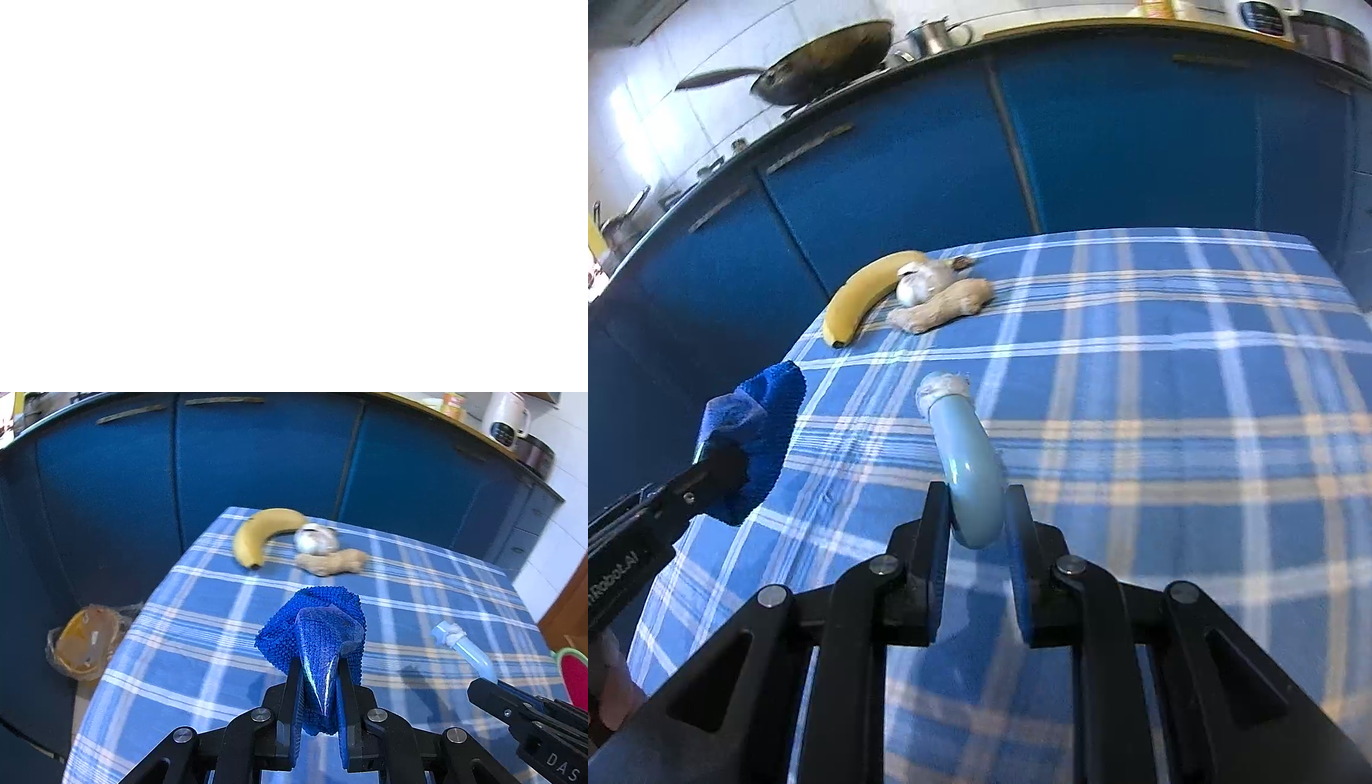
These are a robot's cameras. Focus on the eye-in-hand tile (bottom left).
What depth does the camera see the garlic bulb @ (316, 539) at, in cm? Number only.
31.4
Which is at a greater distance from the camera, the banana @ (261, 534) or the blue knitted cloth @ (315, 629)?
banana
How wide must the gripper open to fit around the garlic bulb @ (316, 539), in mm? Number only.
57
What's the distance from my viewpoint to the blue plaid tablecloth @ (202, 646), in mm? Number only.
204
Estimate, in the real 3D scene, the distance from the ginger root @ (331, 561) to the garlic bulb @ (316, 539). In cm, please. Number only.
3.7
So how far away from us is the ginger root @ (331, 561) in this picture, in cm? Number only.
30.2
